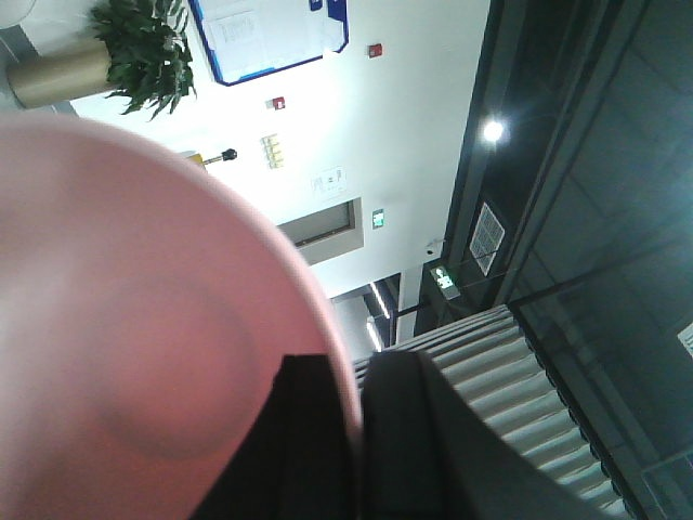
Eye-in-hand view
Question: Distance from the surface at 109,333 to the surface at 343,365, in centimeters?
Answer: 9.2 cm

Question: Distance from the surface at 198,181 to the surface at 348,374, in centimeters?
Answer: 5.0 cm

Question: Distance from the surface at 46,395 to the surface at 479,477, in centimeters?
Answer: 13.3 cm

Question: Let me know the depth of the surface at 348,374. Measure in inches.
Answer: 4.0 in

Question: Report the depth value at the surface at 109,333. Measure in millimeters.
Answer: 162 mm

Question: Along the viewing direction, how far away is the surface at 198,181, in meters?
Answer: 0.111 m

